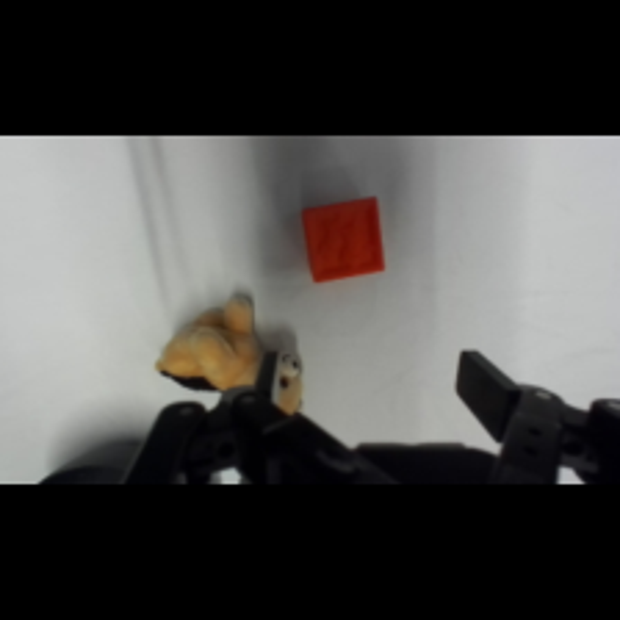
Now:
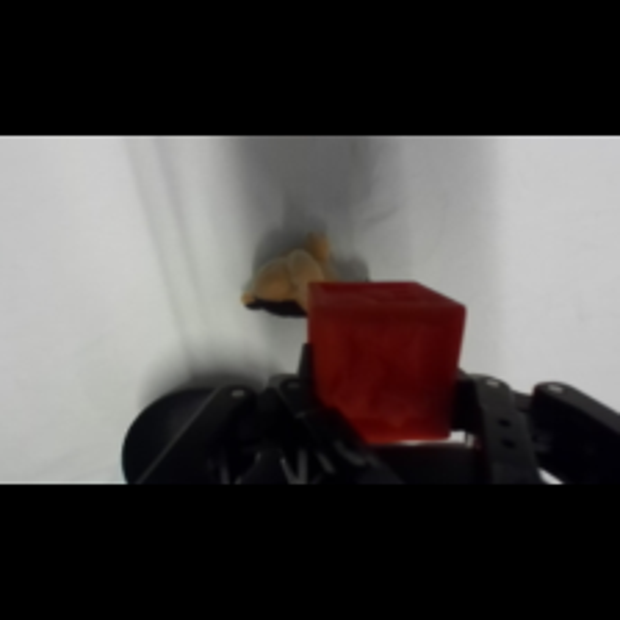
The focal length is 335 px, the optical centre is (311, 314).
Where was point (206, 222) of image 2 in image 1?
[121, 283]
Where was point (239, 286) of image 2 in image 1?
[157, 349]
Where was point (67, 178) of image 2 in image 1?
out of view
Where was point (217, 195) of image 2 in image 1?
[133, 255]
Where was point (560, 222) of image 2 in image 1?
[499, 300]
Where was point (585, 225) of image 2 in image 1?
[525, 304]
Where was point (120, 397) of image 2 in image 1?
[28, 457]
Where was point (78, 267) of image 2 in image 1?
out of view
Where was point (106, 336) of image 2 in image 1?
[13, 394]
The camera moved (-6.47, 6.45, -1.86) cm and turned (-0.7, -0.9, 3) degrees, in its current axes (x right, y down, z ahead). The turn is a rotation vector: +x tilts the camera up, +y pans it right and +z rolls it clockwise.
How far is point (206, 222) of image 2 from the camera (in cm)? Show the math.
Match in image 1: (121, 283)
Lens distortion: small
Corrected for the turn = (121, 283) rotated by (0.7, 0.9, -3) degrees = (126, 289)
Shift in x = 126 - 206 = -80 px
Pixels from centre = 126 - 311 = -185 px
Depth = (focal length * move right - pixels from centre * move ahead) / shift = (335 * (-6.47) - (-185) * (-1.86)) / (-80) = (-2167.45 - 344.1) / (-80) = -2511.55 / (-80) = 31.4 cm
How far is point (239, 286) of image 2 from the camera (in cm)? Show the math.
Match in image 1: (157, 349)
Lens distortion: small
Corrected for the turn = (157, 349) rotated by (0.7, 0.9, -3) degrees = (165, 352)
Shift in x = 165 - 239 = -74 px
Pixels from centre = 165 - 311 = -146 px
Depth = (focal length * move right - pixels from centre * move ahead) / shift = (335 * (-6.47) - (-146) * (-1.86)) / (-74) = (-2167.45 - 271.56) / (-74) = -2439.01 / (-74) = 33.0 cm
